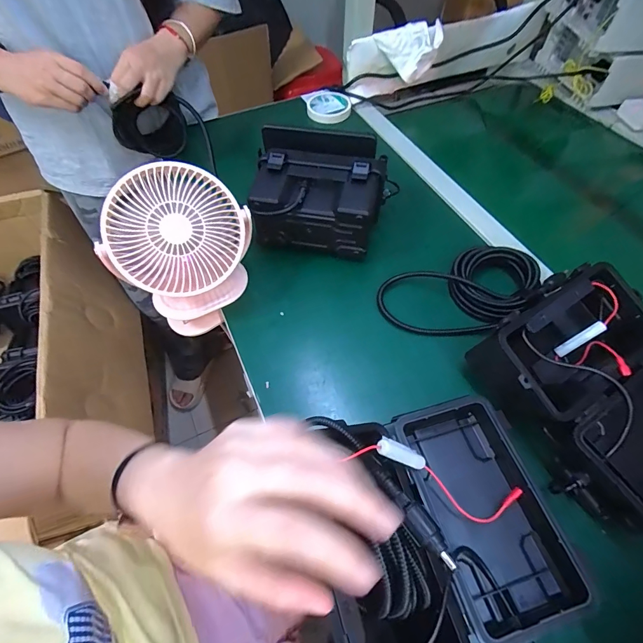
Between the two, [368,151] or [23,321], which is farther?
[23,321]

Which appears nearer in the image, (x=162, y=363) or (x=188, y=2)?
(x=188, y=2)

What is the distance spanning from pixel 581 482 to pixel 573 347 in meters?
0.157

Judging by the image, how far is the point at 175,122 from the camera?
26.19 inches

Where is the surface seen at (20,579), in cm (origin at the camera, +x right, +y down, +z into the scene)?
(-17.4, 14.9, 20.9)

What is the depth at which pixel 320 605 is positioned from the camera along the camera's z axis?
0.615 ft

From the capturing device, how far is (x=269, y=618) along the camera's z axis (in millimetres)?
439

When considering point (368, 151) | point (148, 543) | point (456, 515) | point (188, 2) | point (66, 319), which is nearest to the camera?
point (456, 515)

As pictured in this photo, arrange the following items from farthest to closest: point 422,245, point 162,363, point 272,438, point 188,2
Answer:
point 162,363, point 188,2, point 422,245, point 272,438

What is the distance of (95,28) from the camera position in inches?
21.96

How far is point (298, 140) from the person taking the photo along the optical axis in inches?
20.08

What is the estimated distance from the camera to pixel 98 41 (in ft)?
1.893

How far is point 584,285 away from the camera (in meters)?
0.377

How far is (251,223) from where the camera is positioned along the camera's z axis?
0.447 metres

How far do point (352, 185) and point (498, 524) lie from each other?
0.405 metres

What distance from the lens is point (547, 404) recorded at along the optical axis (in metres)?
0.335

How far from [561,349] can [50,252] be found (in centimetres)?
94.1

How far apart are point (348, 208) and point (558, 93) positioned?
64.8 centimetres

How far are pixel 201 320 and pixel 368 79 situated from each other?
604mm

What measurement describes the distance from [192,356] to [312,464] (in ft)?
3.231

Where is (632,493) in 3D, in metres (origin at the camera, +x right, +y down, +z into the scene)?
(0.262, 0.145, 0.306)

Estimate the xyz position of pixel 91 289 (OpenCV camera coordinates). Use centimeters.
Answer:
(-49.4, -6.9, 78.0)

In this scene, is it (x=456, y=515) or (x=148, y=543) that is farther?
(x=148, y=543)
